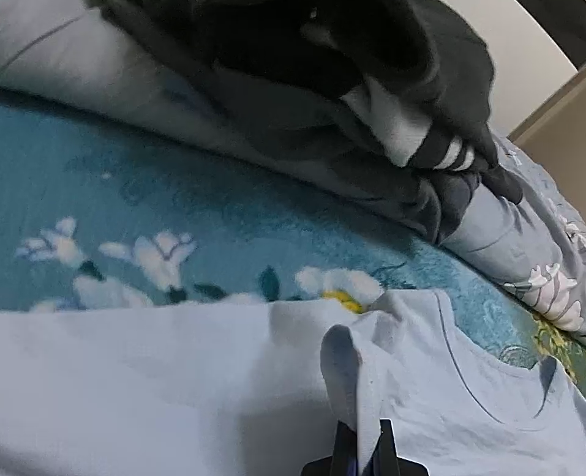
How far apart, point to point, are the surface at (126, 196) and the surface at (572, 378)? 44.5cm
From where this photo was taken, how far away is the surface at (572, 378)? 30.8cm
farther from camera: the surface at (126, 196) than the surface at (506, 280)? nope
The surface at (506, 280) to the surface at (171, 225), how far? 31.4cm
